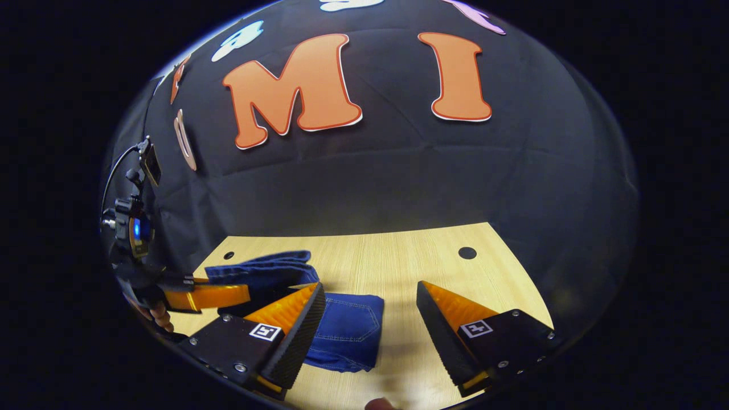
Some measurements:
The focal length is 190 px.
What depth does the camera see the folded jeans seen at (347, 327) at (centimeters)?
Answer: Close to 30.3 cm.
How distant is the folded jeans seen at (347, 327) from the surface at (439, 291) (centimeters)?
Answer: Around 29.4 cm, point to point.
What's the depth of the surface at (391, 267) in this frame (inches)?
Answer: I'd say 18.7 in.
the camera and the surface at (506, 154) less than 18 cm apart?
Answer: no
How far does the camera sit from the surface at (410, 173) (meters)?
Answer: It's 0.463 m away.
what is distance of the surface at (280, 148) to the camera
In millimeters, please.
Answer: 414 mm, roughly.
